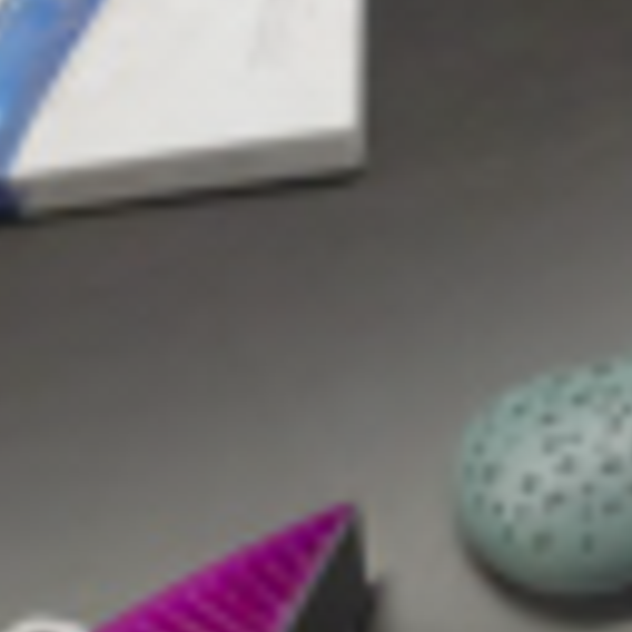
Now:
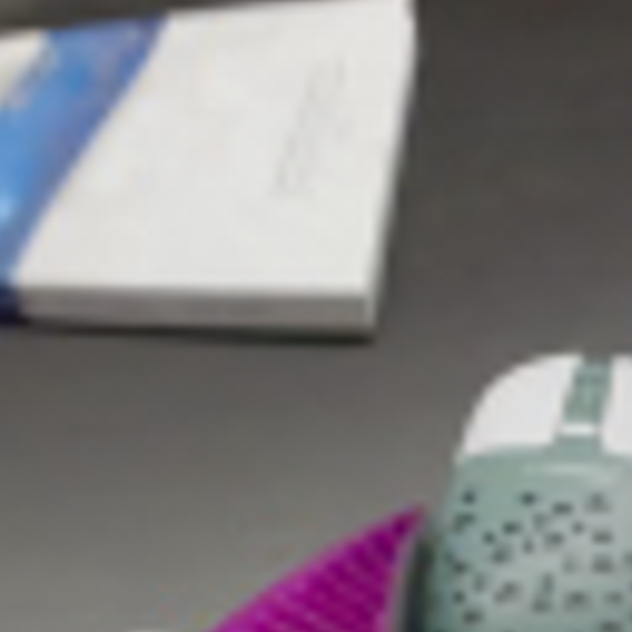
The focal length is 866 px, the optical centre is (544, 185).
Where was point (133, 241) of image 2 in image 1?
[123, 123]
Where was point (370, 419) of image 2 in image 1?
[369, 241]
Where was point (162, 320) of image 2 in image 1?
[159, 190]
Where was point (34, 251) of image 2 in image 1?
[26, 148]
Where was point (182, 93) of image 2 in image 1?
[149, 6]
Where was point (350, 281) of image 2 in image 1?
[338, 121]
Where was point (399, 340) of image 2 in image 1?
[386, 176]
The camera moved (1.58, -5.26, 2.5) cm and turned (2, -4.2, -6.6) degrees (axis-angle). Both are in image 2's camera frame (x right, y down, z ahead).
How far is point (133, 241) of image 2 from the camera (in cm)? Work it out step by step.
In image 1: (123, 123)
Lens distortion: too large to triangulate
Estimated depth: about 30.4 cm
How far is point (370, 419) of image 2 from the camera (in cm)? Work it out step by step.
In image 1: (369, 241)
Lens distortion: too large to triangulate
Estimated depth: about 27.1 cm
